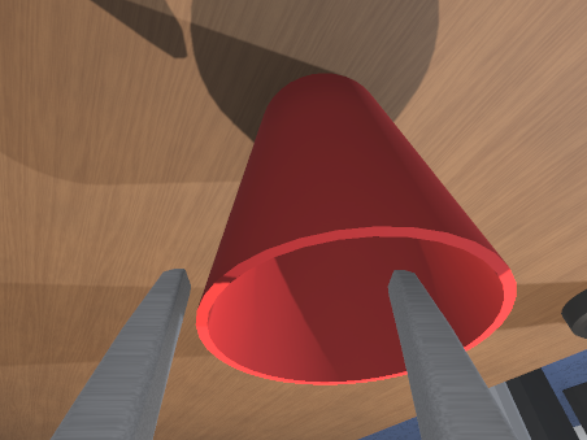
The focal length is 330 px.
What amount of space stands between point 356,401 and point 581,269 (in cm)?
35.7

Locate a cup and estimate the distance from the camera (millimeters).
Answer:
[340, 286], 151 millimeters

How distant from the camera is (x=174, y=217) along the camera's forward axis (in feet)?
0.710

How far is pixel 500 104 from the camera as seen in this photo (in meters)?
0.165

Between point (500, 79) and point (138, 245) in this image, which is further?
point (138, 245)

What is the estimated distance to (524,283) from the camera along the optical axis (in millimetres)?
285

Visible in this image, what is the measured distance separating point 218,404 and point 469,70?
507 mm

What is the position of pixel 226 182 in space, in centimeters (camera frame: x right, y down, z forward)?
(-3.9, -2.2, 19.7)

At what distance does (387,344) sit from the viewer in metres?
0.131

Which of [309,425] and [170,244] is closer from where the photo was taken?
[170,244]

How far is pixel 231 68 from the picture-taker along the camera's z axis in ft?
0.492

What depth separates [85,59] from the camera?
0.146 meters

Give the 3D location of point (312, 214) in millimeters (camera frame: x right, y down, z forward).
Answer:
(4, -1, 73)

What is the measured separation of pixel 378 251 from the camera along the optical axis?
15.3 centimetres

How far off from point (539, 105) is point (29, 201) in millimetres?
289

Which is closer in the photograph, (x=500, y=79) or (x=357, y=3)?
(x=357, y=3)

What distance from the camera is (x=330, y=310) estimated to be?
14.4cm

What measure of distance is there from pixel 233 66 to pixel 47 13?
0.073 meters
